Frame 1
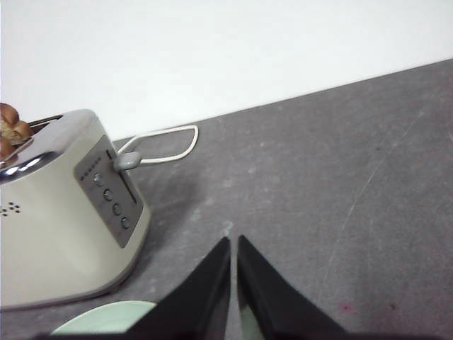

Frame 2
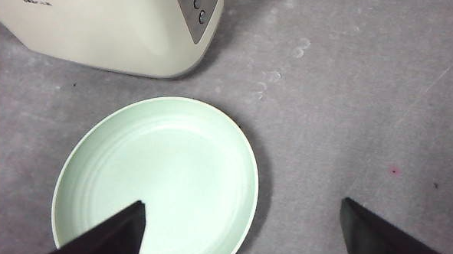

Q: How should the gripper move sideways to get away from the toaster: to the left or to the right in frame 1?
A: right
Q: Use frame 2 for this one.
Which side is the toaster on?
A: left
